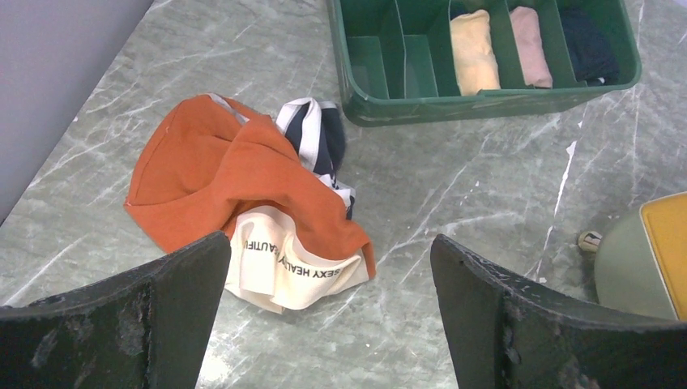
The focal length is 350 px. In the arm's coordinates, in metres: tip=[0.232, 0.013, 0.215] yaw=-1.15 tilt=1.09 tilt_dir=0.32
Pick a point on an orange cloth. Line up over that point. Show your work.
Orange cloth: pixel (218, 168)
Spot straight below the gripper: (302, 251)
Offset right in the image ≈ -0.076 m
Offset up in the image ≈ 0.075 m
Image right, in the arm's axes = (cos(yaw), sin(yaw)) = (cos(-1.15), sin(-1.15)) = (0.408, -0.913)
Image up, in the arm's axes = (-sin(yaw), cos(yaw)) = (0.913, 0.408)
Move = offset right × image right + offset up × image up = -0.076 × (0.408, -0.913) + 0.075 × (0.913, 0.408) = (0.037, 0.100) m
Target = tip + move = (0.232, 0.013) + (0.037, 0.100) = (0.269, 0.113) m
Length of the move = √(0.037² + 0.100²) = 0.107 m
Lined up already (within 0.02 m)? 0.107 ≥ 0.02, so no
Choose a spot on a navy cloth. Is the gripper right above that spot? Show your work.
Navy cloth: pixel (595, 62)
Spot straight below the gripper: (302, 251)
Offset right in the image ≈ 0.301 m
Offset up in the image ≈ 0.200 m
Image right, in the arm's axes = (cos(yaw), sin(yaw)) = (cos(-1.15), sin(-1.15)) = (0.408, -0.913)
Image up, in the arm's axes = (-sin(yaw), cos(yaw)) = (0.913, 0.408)
Move = offset right × image right + offset up × image up = 0.301 × (0.408, -0.913) + 0.200 × (0.913, 0.408) = (0.305, -0.193) m
Target = tip + move = (0.232, 0.013) + (0.305, -0.193) = (0.537, -0.180) m
Length of the move = √(0.305² + (-0.193)²) = 0.361 m
Lined up (within 0.02 m)? 0.361 ≥ 0.02, so no
